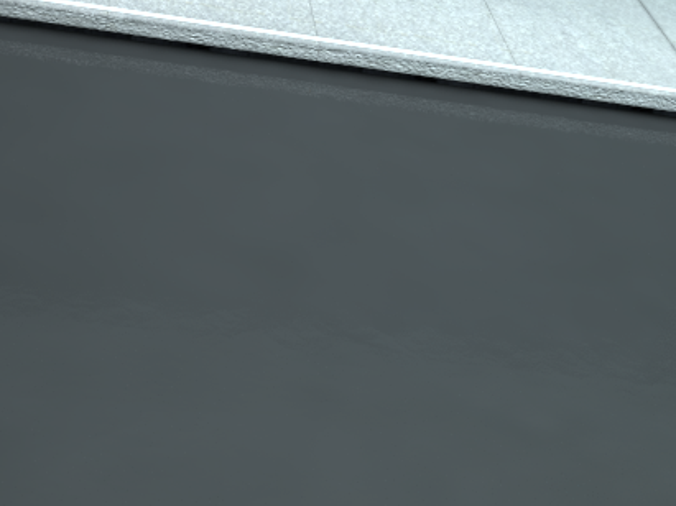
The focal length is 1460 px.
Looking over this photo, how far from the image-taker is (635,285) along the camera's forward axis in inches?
101

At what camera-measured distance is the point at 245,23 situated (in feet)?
10.0

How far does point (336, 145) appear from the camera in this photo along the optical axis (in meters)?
2.80

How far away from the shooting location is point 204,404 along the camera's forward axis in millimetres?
2045

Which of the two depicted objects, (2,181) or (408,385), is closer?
(408,385)

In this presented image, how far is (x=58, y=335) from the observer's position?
2.11 metres

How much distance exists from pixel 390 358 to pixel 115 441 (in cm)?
48

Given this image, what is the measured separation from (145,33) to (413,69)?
57 centimetres

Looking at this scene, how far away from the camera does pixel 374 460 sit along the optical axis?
202 centimetres

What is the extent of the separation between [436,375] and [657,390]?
36 centimetres

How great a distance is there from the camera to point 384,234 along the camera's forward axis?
2546mm

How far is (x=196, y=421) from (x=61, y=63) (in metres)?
1.09

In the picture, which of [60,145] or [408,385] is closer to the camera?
[408,385]

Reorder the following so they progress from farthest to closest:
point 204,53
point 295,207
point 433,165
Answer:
point 204,53 > point 433,165 > point 295,207

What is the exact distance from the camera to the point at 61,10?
2927mm

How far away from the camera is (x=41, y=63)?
2.83 metres

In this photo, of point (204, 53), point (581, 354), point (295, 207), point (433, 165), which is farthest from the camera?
point (204, 53)

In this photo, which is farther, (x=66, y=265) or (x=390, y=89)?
(x=390, y=89)

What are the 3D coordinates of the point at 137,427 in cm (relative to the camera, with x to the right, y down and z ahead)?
(-27, 23, 197)

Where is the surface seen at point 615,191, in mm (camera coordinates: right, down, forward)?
(545, -122, 2874)

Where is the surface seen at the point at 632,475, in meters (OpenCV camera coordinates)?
(0.42, 0.32, 2.11)

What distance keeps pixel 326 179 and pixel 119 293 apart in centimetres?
57

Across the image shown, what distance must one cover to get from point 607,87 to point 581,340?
3.08ft
